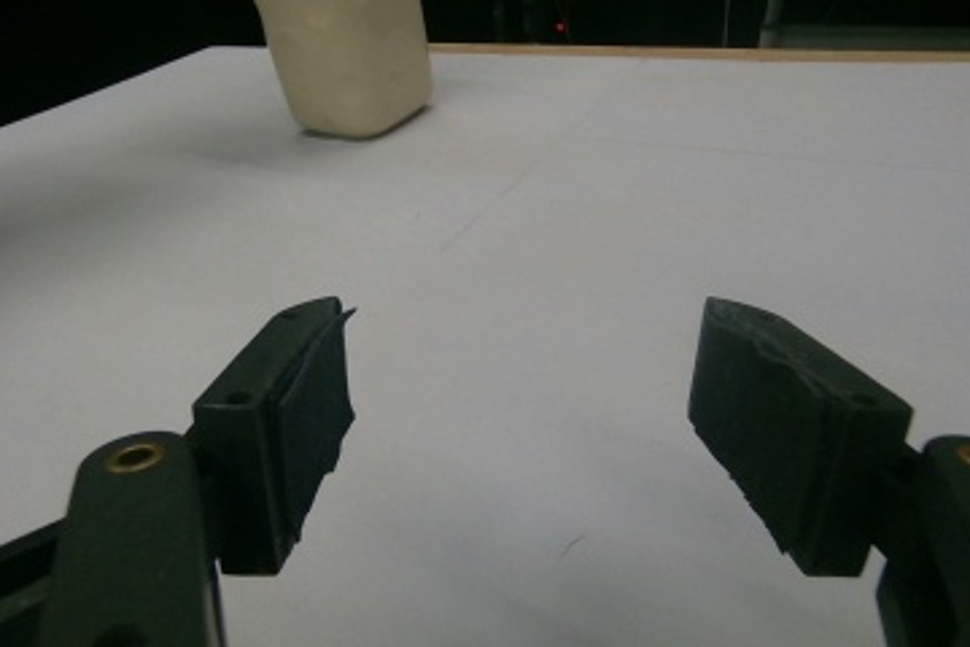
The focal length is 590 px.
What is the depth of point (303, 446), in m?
0.08
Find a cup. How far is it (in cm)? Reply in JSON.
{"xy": [348, 68], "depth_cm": 34.3}
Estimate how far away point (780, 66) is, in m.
0.39
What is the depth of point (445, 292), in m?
0.23
